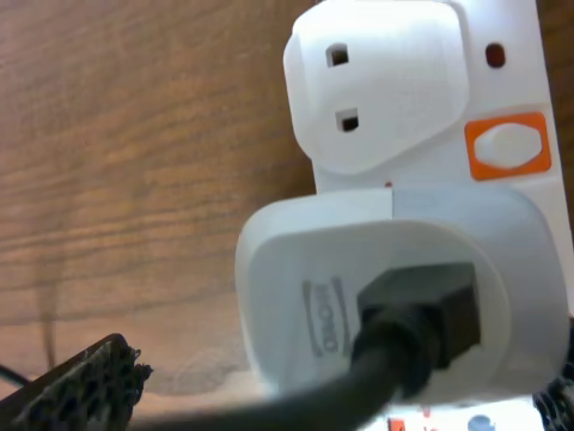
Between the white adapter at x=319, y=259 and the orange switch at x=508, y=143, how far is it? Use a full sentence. Taking depth into account, the orange switch at x=508, y=143 and the white adapter at x=319, y=259 are 0.059 m apart.
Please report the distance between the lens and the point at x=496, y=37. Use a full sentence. The z-distance from the camera to the point at x=496, y=37 is 0.094 m.
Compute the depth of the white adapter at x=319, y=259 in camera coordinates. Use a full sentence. The white adapter at x=319, y=259 lies at roughly 0.080 m from the camera.
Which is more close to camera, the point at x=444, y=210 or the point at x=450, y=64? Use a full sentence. Between the point at x=450, y=64 and the point at x=444, y=210, the nearer to the camera turns out to be the point at x=444, y=210.
